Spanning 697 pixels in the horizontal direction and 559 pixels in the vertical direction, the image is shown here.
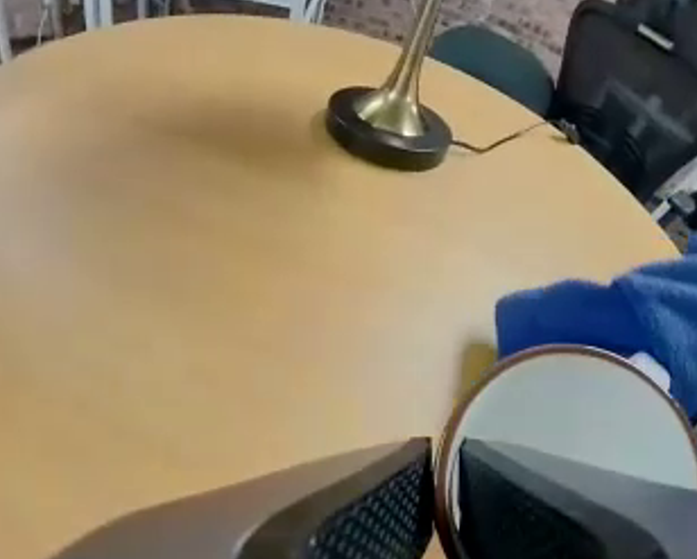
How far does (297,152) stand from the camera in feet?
0.948

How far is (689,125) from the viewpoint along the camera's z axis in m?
0.504

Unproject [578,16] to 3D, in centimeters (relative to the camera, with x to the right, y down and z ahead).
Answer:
(55.7, -70.8, 62.6)

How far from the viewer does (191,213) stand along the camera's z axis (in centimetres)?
22.6

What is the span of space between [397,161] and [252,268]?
16.7cm

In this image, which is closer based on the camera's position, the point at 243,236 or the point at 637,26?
the point at 243,236

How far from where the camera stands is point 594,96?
696mm

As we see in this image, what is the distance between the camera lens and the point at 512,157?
0.385 metres

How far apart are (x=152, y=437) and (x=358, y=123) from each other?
0.278 metres

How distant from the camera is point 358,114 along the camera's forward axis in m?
0.304

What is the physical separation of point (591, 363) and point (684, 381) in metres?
0.047

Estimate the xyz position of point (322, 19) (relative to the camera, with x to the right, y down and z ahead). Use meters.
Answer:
(-0.223, -1.502, 1.750)

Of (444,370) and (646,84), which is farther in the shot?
(646,84)

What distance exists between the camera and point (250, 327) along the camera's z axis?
185mm

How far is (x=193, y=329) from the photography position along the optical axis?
0.178m

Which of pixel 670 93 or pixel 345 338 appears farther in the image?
pixel 670 93

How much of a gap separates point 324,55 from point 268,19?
18.6cm
